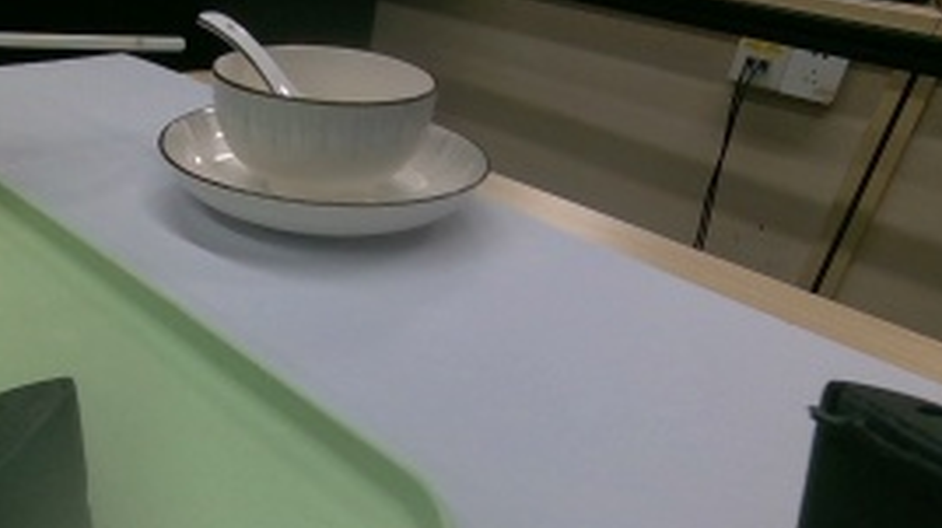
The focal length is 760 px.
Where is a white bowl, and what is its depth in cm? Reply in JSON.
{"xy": [327, 138], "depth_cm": 35.6}
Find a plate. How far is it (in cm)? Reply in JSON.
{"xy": [243, 194], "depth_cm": 35.4}
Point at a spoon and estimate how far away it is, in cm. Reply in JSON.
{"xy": [218, 22], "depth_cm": 41.2}
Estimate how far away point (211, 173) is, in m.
0.41
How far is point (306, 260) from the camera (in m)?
0.37
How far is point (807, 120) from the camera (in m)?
1.30
